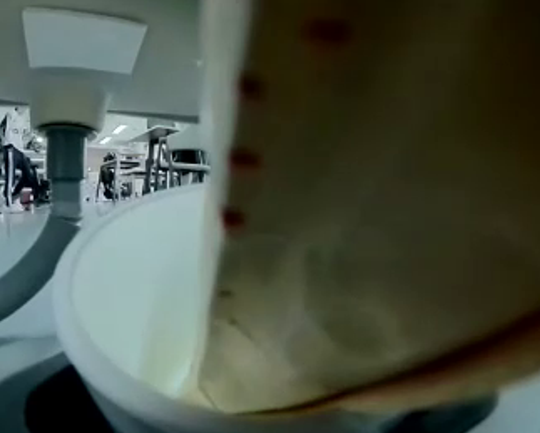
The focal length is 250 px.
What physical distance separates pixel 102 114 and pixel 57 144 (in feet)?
0.17

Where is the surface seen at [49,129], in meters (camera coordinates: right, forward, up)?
(-0.188, 0.163, 0.074)

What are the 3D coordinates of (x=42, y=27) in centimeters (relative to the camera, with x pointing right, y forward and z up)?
(-13.7, 9.5, 11.5)

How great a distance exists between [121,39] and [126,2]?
2.8 centimetres

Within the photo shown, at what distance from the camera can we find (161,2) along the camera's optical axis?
0.12 metres

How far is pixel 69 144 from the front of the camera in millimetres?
178

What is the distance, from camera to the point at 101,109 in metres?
0.19

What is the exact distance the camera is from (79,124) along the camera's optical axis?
178mm

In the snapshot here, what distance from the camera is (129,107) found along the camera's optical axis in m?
0.26

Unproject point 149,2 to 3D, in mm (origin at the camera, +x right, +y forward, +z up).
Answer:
(-74, 117, 134)

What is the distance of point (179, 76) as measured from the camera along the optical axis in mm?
200

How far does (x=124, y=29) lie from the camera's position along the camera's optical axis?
12.5cm

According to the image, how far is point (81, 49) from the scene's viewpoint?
125 mm

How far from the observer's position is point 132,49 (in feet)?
0.47
